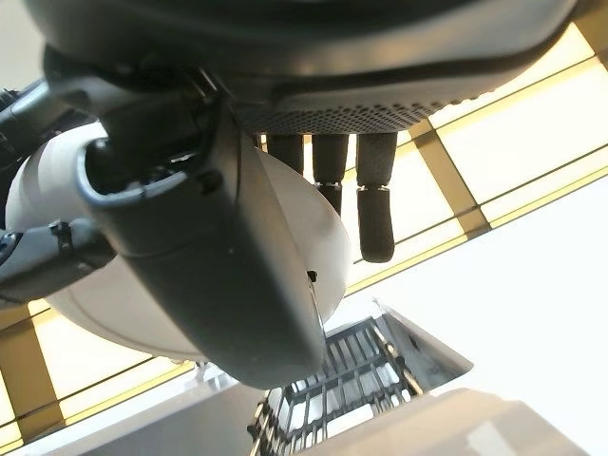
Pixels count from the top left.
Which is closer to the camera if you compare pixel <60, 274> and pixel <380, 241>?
Pixel <60, 274>.

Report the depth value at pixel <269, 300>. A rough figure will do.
About 7 centimeters.

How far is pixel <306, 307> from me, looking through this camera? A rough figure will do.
About 8 centimeters.

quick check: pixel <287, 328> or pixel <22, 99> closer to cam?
Pixel <287, 328>.

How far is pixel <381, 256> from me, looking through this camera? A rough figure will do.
About 14 centimeters.

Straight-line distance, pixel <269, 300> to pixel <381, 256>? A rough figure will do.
About 9 centimeters.

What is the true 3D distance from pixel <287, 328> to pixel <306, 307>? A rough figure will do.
About 1 centimeter.

